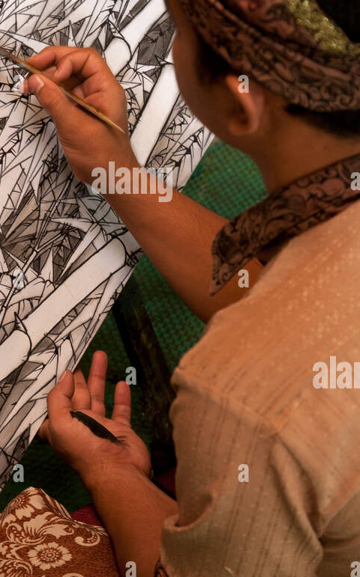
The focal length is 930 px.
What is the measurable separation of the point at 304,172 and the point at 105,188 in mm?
417

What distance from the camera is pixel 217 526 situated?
84 cm

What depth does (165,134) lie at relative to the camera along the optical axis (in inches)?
51.0

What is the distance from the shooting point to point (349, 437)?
0.80 metres

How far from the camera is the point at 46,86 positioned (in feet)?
3.80

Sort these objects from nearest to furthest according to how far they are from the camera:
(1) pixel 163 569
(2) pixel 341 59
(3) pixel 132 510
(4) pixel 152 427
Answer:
(2) pixel 341 59, (1) pixel 163 569, (3) pixel 132 510, (4) pixel 152 427

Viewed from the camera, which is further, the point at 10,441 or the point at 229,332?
the point at 10,441

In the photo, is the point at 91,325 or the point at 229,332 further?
the point at 91,325

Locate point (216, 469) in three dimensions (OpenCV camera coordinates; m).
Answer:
(0.03, 0.16, 0.82)

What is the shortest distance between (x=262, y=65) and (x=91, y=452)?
2.15ft

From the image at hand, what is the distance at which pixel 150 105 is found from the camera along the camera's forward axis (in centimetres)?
129

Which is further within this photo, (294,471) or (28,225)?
(28,225)

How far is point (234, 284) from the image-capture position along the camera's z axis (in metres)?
1.22

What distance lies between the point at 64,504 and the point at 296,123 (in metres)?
1.13

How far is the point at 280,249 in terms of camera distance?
89 cm

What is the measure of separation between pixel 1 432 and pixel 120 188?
13.6 inches

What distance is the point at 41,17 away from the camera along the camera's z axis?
1.21 meters

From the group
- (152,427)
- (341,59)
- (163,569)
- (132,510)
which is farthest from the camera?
(152,427)

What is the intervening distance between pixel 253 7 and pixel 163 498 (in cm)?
68

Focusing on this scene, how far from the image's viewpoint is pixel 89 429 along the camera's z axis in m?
1.26

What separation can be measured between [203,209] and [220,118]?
17.9 inches

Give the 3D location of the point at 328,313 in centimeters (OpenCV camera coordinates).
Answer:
(13, 2, 81)

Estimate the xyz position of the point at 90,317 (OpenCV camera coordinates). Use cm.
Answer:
(-12, 4, 123)
